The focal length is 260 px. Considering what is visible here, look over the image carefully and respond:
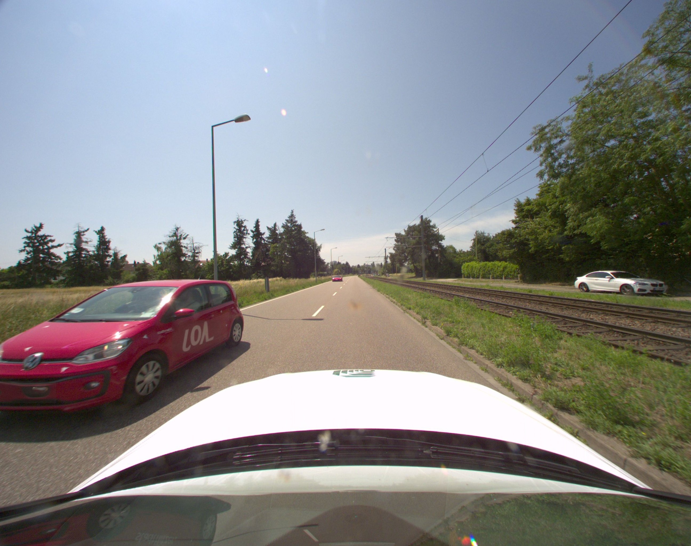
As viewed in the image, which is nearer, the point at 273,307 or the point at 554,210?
the point at 273,307

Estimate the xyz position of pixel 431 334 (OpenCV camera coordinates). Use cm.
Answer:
(199, 153, 632)

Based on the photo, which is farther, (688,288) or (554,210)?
(554,210)

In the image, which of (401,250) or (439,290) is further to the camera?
(401,250)

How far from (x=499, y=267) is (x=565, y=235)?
1366 centimetres

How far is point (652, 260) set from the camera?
16.8 meters

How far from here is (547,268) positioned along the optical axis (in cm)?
2561

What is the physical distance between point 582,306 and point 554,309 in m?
0.86

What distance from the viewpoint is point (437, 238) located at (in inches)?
2255

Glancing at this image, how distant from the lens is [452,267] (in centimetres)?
5860

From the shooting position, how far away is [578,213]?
18618 mm

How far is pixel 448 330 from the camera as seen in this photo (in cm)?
577

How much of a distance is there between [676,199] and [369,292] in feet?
64.6

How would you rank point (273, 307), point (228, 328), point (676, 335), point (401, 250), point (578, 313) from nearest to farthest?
point (228, 328) < point (676, 335) < point (578, 313) < point (273, 307) < point (401, 250)

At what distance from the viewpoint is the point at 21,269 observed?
256 feet

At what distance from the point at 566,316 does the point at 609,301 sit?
526 cm

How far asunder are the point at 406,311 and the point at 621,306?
7.92 metres

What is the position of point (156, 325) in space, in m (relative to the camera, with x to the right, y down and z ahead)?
(-2.83, 0.78, 3.77)

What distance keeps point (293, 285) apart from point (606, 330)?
2531cm

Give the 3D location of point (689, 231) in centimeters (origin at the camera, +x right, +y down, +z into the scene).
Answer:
(2019, -233, 1541)

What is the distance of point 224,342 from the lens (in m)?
5.03

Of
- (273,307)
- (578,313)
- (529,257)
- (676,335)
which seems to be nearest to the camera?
(676,335)

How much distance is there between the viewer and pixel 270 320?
8.86m
